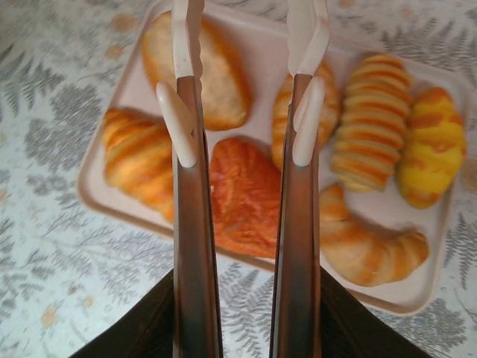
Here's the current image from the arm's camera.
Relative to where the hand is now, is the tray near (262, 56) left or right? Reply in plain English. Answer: Right, I think.
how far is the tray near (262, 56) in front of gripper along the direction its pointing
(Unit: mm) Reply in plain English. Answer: 295mm forward.
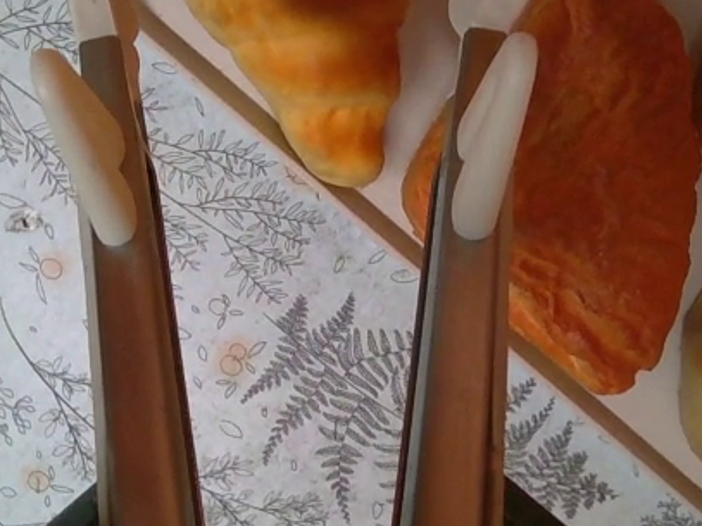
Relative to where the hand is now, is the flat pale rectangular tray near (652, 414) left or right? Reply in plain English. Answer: Right, I think.
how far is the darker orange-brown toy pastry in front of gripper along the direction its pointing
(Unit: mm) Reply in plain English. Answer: 123mm forward.
